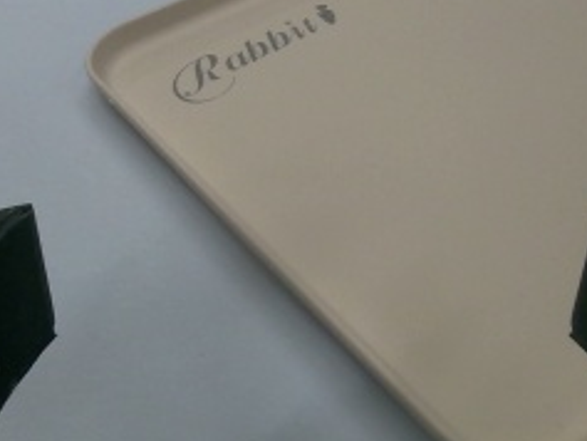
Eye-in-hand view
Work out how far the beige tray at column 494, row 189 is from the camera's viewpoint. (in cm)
21.2
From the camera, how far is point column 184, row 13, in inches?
11.5
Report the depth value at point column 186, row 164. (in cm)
22.6
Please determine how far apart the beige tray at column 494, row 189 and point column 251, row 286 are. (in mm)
102
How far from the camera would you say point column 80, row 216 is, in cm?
21.1
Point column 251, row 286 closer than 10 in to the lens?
Yes.
